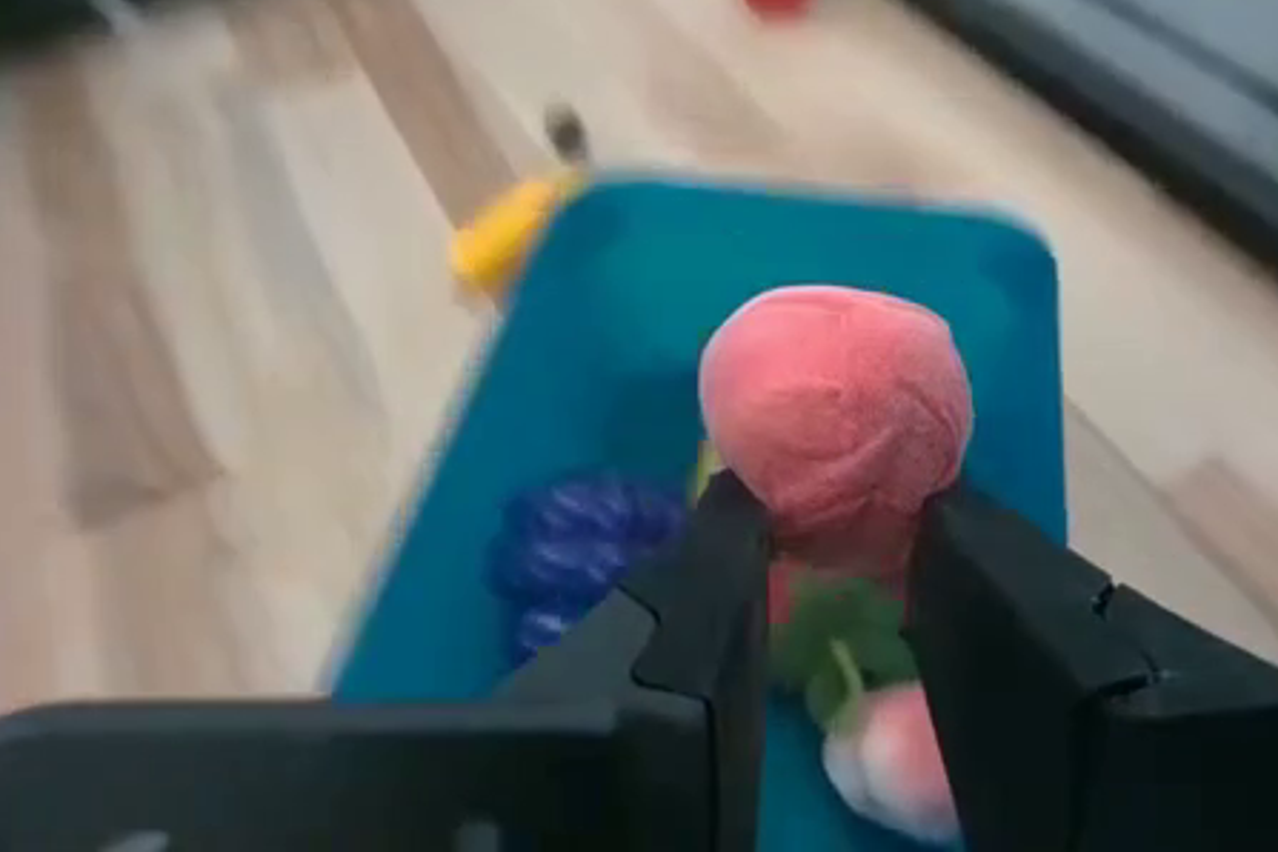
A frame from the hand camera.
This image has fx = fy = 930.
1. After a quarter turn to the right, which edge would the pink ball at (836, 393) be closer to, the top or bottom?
Bottom
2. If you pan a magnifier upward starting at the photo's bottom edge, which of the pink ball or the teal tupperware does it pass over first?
The pink ball
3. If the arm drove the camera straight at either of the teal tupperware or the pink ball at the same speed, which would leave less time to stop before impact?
The pink ball
